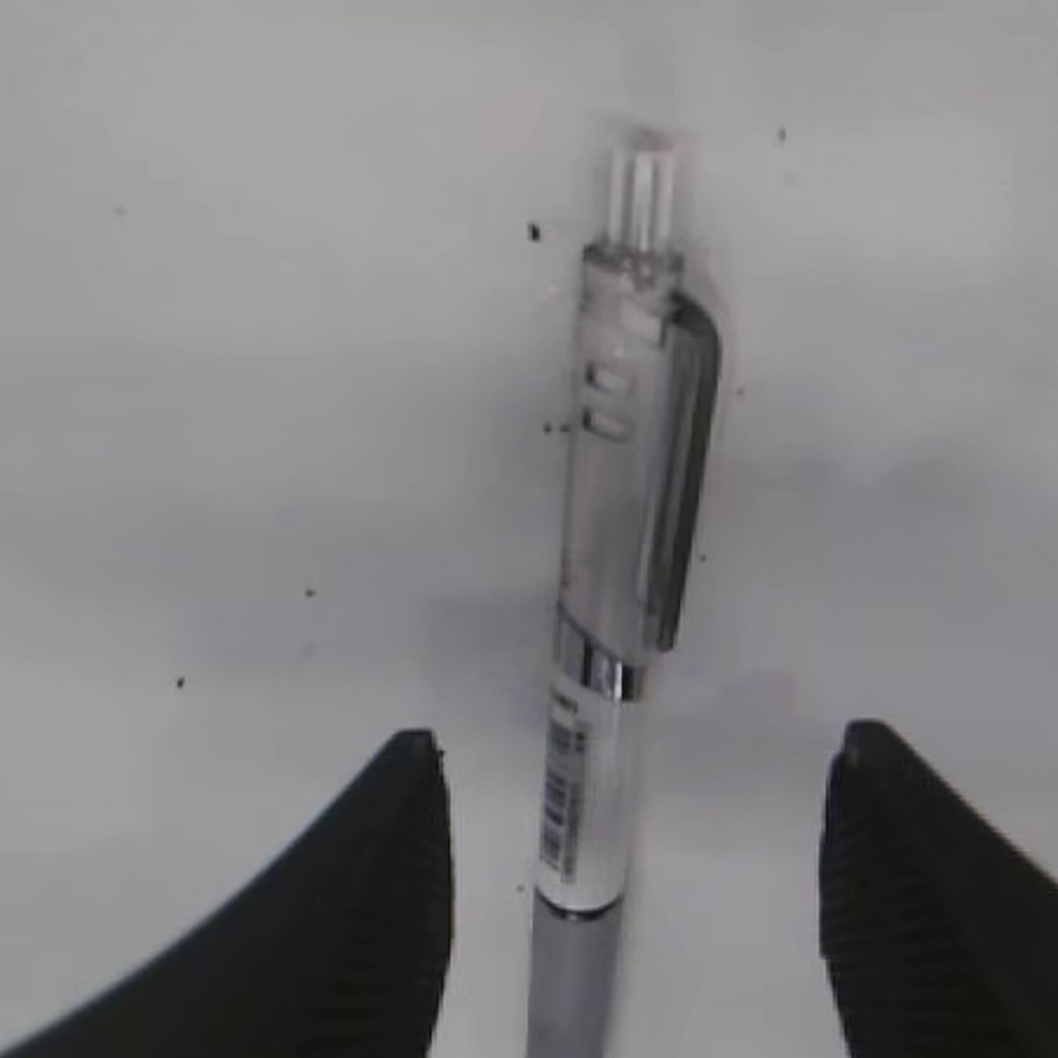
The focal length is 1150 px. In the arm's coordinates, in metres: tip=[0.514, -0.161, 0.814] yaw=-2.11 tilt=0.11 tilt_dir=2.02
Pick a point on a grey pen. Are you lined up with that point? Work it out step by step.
Grey pen: pixel (648, 346)
Where the gripper would land: (634, 671)
Offset right in the image ~ 0.001 m
Offset up in the image ~ 0.039 m
Image right, in the arm's axes = (cos(yaw), sin(yaw)) = (cos(-2.11), sin(-2.11)) = (-0.513, -0.858)
Image up, in the arm's axes = (-sin(yaw), cos(yaw)) = (0.858, -0.513)
Move = offset right * image right + offset up * image up = 0.001 * (-0.513, -0.858) + 0.039 * (0.858, -0.513) = (0.033, -0.021) m
Goal = tip + move = (0.514, -0.161) + (0.033, -0.021) = (0.547, -0.182) m
Length of the move = sqrt(0.033**2 + (-0.021)**2) = 0.039 m
Lined up (within 0.02 m)? 0.039 >= 0.02, so no
